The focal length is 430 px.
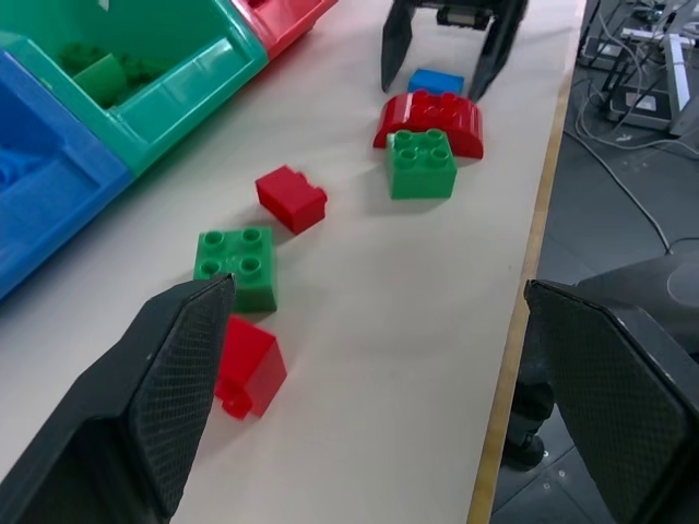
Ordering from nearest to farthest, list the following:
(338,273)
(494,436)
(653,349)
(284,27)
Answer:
(653,349), (494,436), (338,273), (284,27)

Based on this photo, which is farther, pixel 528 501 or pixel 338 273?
pixel 528 501

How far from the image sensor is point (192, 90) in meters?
0.245

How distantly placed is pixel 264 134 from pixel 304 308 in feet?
0.437

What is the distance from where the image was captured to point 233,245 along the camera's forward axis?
0.622 ft

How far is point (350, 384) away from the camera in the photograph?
165mm

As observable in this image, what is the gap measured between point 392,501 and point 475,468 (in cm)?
3.1

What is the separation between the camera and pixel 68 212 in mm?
190

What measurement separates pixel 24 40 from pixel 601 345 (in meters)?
0.244

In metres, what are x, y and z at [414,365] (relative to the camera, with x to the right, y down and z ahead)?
(0.026, 0.040, 0.170)

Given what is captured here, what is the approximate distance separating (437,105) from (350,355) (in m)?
0.160

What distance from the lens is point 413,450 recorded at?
0.151 metres

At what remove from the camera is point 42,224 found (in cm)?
18.2

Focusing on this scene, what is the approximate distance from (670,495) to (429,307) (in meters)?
0.127

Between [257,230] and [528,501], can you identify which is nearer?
[257,230]

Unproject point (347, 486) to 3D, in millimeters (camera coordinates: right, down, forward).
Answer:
(0, 75, 143)

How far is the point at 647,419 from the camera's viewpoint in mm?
64

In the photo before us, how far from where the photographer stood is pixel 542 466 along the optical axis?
0.837 m

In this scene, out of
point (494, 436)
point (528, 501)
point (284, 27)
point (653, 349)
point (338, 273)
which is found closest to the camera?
point (653, 349)

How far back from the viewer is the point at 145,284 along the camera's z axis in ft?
0.652

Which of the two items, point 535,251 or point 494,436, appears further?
point 535,251

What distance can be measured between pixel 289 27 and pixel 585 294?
285 mm

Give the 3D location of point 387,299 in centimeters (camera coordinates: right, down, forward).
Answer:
(1.7, 1.6, 18.9)
